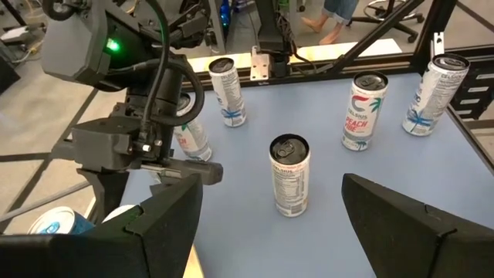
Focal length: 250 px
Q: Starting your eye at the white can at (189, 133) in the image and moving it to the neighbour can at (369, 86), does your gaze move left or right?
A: Right
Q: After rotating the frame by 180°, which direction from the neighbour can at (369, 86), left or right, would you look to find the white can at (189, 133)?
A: Right
